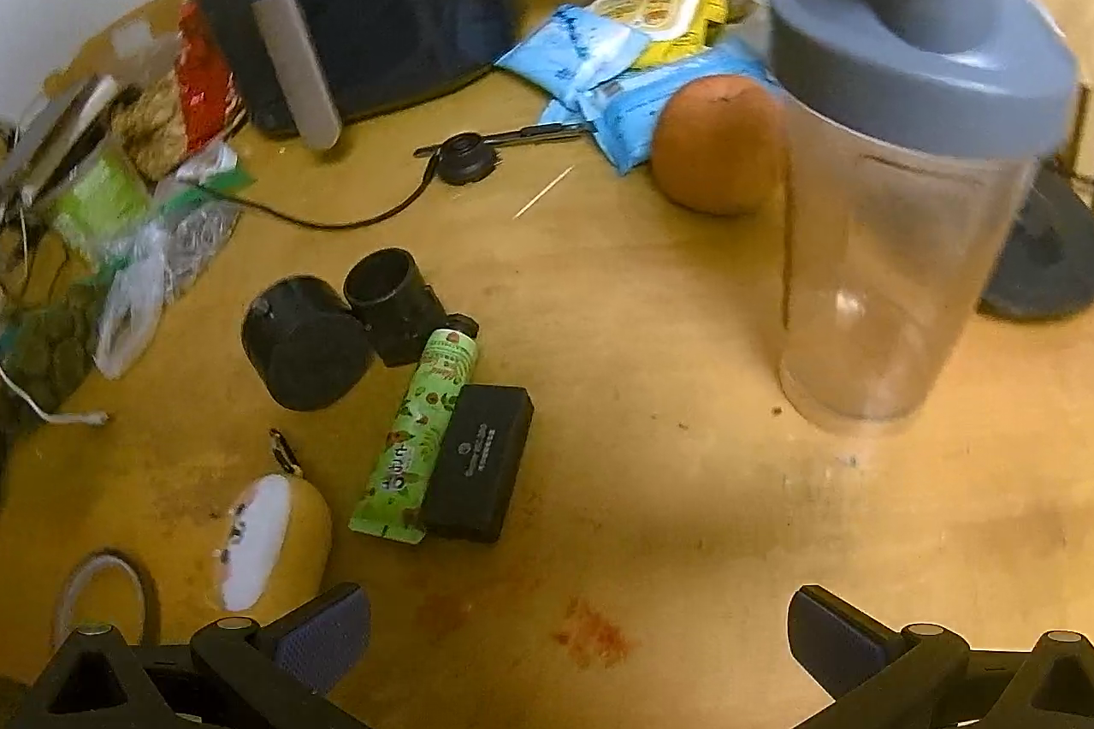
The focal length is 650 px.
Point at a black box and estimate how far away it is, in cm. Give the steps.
Pixel: (477, 459)
Edges: (455, 539), (503, 386)
Size in pixels = √((503 − 455)² + (539 − 386)²) = 160 px
Actual size ≈ 7.0 cm
Distance from the camera = focal length × actual size ÷ size in pixels = 650 × 7.0 ÷ 160 = 28.4 cm
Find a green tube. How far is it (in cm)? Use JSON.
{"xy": [416, 429], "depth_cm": 27.5}
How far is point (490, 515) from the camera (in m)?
0.255
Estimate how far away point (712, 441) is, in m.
0.270
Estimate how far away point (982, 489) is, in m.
0.234
